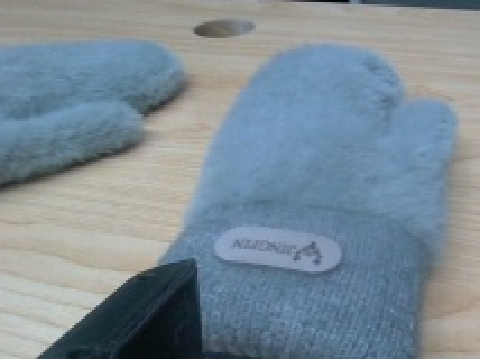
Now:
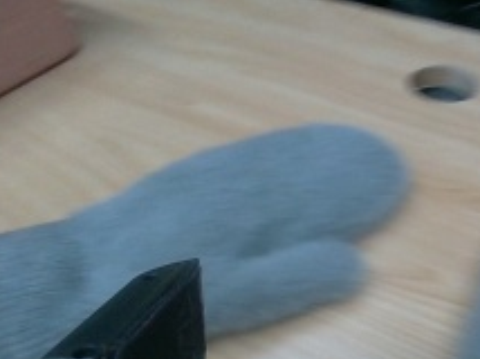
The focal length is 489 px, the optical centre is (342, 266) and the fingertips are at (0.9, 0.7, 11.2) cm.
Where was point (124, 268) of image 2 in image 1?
out of view
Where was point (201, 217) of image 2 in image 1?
out of view
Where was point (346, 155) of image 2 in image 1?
[121, 51]
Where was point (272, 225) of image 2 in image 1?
[45, 97]
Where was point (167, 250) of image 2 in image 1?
out of view
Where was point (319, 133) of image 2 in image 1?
[93, 41]
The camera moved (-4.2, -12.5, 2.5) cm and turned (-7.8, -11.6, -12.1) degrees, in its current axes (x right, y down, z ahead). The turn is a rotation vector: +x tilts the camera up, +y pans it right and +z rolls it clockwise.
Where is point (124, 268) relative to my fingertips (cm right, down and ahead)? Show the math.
Same point in image 1: out of view, so can't triangulate
Depth by eye ≈ 20.6 cm
Right of the camera = (x - centre x) × depth / focal length = (124 - 342) × 20.6 / 489 = -9.2 cm
Down from the camera = (y - centre y) × depth / focal length = (268 - 266) × 20.6 / 489 = 0.1 cm
Offset = (right, down, depth) - fingertips = (-9.2, 0.1, 20.6) - (0.9, 0.7, 11.2) = (-10.1, -0.6, 9.4) cm
Would the fingertips close on that exact spot? no
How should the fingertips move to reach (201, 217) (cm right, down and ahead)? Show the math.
Same point in image 1: out of view, so can't triangulate
Depth by eye ≈ 22.0 cm
Right of the camera = (x - centre x) × depth / focal length = (201 - 342) × 22.0 / 489 = -6.3 cm
Down from the camera = (y - centre y) × depth / focal length = (217 - 266) × 22.0 / 489 = -2.2 cm
Offset = (right, down, depth) - fingertips = (-6.3, -2.2, 22.0) - (0.9, 0.7, 11.2) = (-7.2, -2.9, 10.8) cm
Would the fingertips close on that exact spot? no
